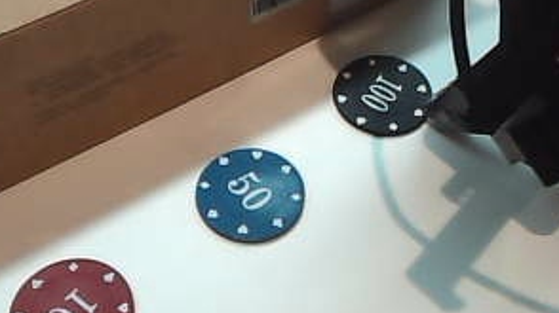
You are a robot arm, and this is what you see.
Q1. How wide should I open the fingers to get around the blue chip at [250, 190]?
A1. Close to 3.7 cm.

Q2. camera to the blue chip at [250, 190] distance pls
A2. It's 30.3 cm away.

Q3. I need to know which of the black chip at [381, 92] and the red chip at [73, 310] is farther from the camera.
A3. It's the black chip.

